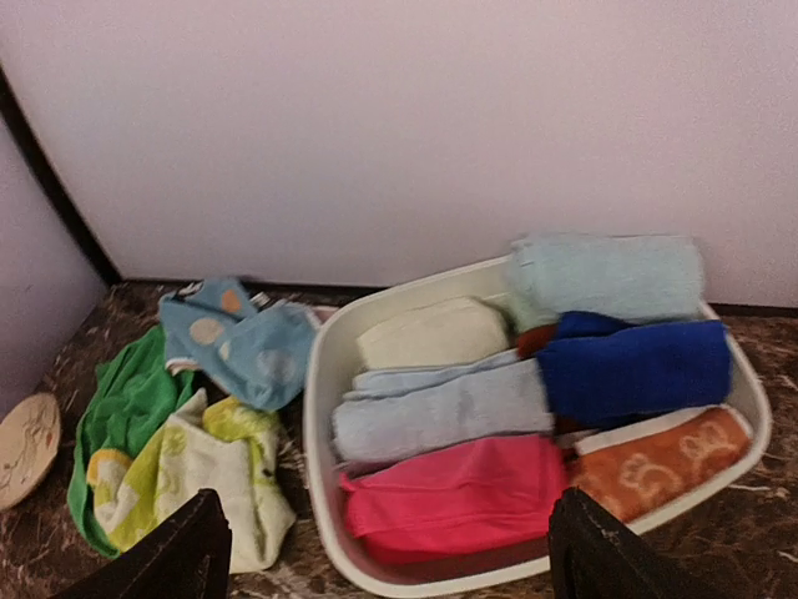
> Current distance from fingertips to the light blue dotted cloth located at (253,352)?
1. 17.2 centimeters
2. 36.5 centimeters
3. 25.1 centimeters
4. 11.8 centimeters
2
